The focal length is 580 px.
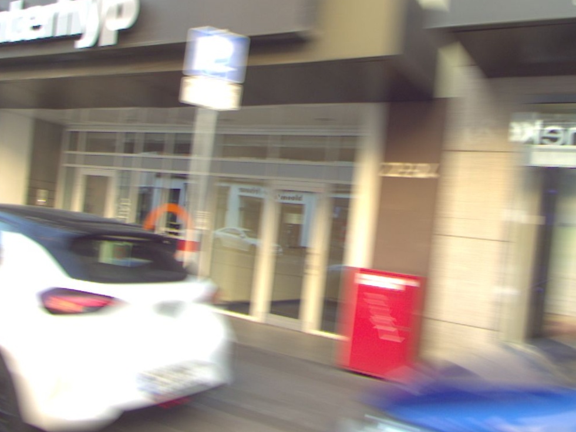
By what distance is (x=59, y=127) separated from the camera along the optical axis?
1183cm

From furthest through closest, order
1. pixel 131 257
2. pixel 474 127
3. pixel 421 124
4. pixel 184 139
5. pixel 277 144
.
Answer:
pixel 184 139 → pixel 277 144 → pixel 421 124 → pixel 474 127 → pixel 131 257

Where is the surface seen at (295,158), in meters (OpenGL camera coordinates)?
(0.15, 1.05, -11.16)

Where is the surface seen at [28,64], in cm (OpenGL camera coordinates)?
(-338, 189, -769)

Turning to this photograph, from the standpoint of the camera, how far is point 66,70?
733 centimetres

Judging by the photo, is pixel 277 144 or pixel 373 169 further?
pixel 277 144

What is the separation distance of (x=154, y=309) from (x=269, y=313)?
6802 millimetres

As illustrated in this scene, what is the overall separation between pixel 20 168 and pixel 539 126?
9.21 meters

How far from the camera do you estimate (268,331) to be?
874 centimetres

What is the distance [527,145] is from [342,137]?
334 cm

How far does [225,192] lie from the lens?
10.2 m

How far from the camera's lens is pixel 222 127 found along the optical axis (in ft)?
31.7

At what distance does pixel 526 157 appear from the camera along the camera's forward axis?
18.7 feet

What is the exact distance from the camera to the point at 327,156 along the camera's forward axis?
33.8ft

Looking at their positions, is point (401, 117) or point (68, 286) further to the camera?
point (401, 117)

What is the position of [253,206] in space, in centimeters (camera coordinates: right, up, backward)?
(-63, 16, -1064)

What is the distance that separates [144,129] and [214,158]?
183 centimetres

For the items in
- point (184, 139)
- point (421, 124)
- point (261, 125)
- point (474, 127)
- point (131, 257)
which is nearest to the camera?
point (131, 257)

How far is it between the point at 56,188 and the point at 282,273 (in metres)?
4.87

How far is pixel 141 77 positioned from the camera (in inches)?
264

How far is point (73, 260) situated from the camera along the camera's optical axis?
11.5 ft

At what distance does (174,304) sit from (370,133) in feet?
12.3
